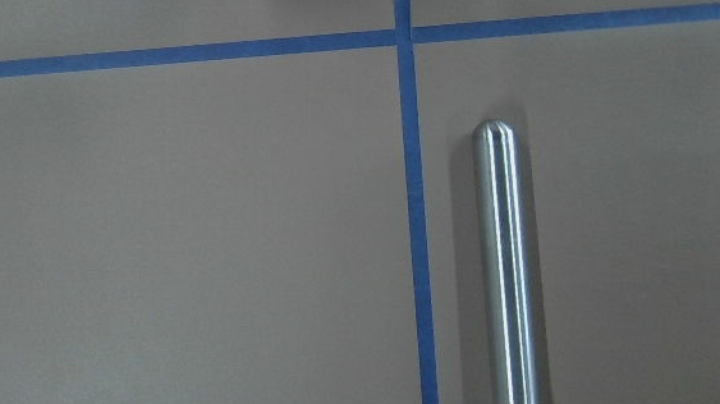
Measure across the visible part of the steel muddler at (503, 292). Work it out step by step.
True span ≈ 2.5 cm
Edge pixels: (486, 294), (531, 291)
Apparent span = √((531 - 486)² + (294 - 291)²) = 45 px
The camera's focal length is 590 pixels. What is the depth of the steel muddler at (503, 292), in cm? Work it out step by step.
Depth = focal length × true span / apparent span = 590 × 2.5 / 45 = 32.8 cm
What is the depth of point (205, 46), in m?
0.360
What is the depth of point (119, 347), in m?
0.366
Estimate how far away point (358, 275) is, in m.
0.359
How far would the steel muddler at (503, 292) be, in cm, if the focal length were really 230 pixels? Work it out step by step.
Depth = focal length × true span / apparent span = 230 × 2.5 / 45 = 12.8 cm
